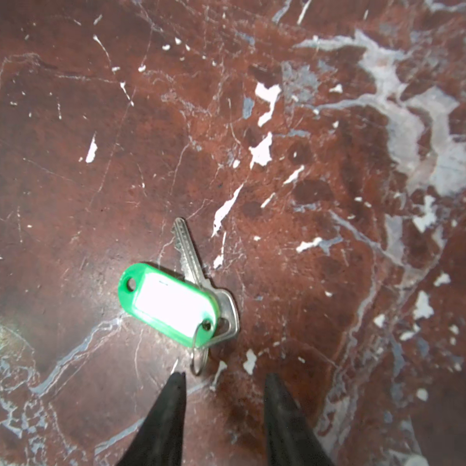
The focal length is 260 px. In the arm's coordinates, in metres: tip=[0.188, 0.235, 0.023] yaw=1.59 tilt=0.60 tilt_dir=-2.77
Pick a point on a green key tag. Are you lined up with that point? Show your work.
Green key tag: at (164, 301)
Going straight down, the gripper lands at: (226, 368)
Offset right in the image: about -0.025 m
Offset up in the image: about 0.025 m
Image right, in the arm's axes = (cos(yaw), sin(yaw)) = (cos(1.59), sin(1.59)) = (-0.019, 1.000)
Image up, in the arm's axes = (-sin(yaw), cos(yaw)) = (-1.000, -0.019)
Move = offset right * image right + offset up * image up = -0.025 * (-0.019, 1.000) + 0.025 * (-1.000, -0.019) = (-0.025, -0.025) m
New position = tip + move = (0.188, 0.235) + (-0.025, -0.025) = (0.163, 0.210) m
Distance to move = sqrt((-0.025)^2 + (-0.025)^2) = 0.035 m
Lined up (within 0.02 m)? 0.035 >= 0.02, so no
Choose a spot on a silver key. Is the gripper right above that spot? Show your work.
Silver key: at (195, 277)
Going straight down, the gripper lands at: (226, 368)
Offset right in the image: about -0.013 m
Offset up in the image: about 0.034 m
Image right, in the arm's axes = (cos(yaw), sin(yaw)) = (cos(1.59), sin(1.59)) = (-0.019, 1.000)
Image up, in the arm's axes = (-sin(yaw), cos(yaw)) = (-1.000, -0.019)
Move = offset right * image right + offset up * image up = -0.013 * (-0.019, 1.000) + 0.034 * (-1.000, -0.019) = (-0.034, -0.014) m
New position = tip + move = (0.188, 0.235) + (-0.034, -0.014) = (0.154, 0.221) m
Distance to move = sqrt((-0.034)^2 + (-0.014)^2) = 0.037 m
Lined up (within 0.02 m)? 0.037 >= 0.02, so no
